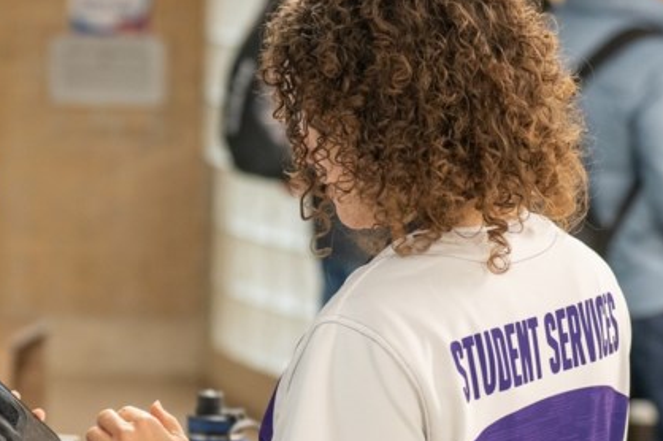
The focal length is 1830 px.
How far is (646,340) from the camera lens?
4637 millimetres

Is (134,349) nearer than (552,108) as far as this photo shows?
No

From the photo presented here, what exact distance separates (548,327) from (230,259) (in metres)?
6.19

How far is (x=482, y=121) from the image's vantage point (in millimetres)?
1659

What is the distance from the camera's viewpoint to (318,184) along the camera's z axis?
1.74 metres

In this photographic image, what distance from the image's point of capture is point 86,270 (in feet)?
28.3

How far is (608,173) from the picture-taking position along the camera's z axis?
14.9 ft

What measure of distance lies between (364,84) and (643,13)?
3022 millimetres

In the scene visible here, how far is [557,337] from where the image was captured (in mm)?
1711

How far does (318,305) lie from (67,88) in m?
2.26

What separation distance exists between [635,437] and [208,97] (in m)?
3.52

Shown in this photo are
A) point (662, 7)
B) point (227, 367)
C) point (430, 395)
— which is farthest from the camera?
point (227, 367)

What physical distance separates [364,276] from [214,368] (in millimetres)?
6496

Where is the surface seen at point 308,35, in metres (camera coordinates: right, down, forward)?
(-0.02, -0.17, 1.68)

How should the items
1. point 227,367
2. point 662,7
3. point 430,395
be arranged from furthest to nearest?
point 227,367 > point 662,7 > point 430,395

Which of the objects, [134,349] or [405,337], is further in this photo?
[134,349]

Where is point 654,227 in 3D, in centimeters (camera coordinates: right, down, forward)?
(79, 2, 455)

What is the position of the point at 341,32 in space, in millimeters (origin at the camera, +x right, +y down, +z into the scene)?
(9, -168, 1655)

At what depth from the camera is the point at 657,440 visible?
4.89m

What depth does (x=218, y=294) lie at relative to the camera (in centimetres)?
806

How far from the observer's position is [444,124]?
1.65m

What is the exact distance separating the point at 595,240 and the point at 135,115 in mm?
4302
